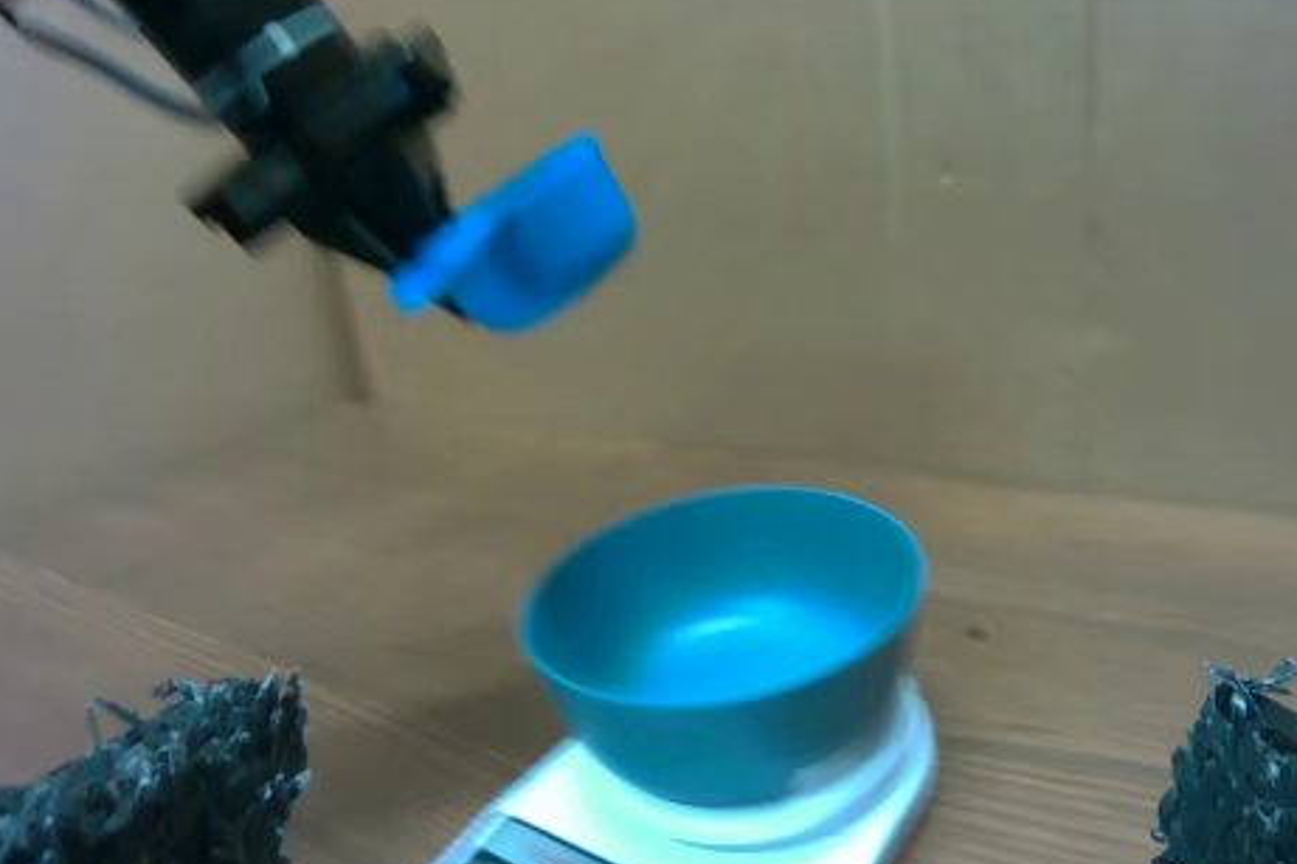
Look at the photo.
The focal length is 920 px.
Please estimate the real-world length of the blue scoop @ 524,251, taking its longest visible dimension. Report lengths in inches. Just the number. 3.2
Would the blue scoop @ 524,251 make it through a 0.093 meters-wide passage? Yes.
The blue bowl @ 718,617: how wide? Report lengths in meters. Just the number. 0.159
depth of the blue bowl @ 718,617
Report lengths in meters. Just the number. 0.454
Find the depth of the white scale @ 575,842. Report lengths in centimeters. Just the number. 36.0
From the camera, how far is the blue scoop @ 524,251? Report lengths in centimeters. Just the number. 34.2
